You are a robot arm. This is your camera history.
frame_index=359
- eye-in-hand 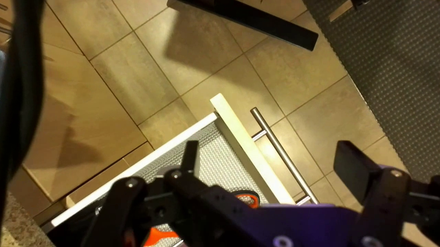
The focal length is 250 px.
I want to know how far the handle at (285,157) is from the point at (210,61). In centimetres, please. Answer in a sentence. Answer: The distance of the handle at (285,157) from the point at (210,61) is about 84.2cm.
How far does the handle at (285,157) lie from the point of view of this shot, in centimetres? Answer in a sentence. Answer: The distance from the camera to the handle at (285,157) is 38.7cm.
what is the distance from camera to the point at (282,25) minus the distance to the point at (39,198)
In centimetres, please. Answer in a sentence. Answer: In this image, the point at (282,25) is behind the point at (39,198) by roughly 67.4cm.
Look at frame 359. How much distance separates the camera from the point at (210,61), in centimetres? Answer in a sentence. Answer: The point at (210,61) lies at roughly 114.5cm from the camera.
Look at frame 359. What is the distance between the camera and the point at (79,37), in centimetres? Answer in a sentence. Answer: The distance from the camera to the point at (79,37) is 110.5cm.
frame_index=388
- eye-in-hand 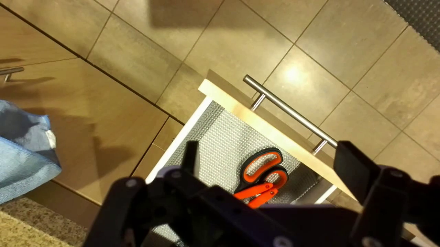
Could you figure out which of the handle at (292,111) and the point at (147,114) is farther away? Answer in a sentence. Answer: As for the handle at (292,111) and the point at (147,114), the farther away is the point at (147,114).
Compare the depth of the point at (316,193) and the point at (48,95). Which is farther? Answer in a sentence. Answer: As for the point at (316,193) and the point at (48,95), the farther away is the point at (48,95).
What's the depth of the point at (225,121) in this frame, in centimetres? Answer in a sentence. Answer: The camera is separated from the point at (225,121) by 45.2cm.
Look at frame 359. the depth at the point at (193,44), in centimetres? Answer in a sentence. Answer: The depth of the point at (193,44) is 113.6cm.
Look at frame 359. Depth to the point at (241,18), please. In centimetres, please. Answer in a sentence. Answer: Seen from the camera, the point at (241,18) lies at a depth of 107.2cm.
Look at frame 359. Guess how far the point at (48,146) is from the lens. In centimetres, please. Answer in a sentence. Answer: The estimated depth of the point at (48,146) from the camera is 49.6cm.
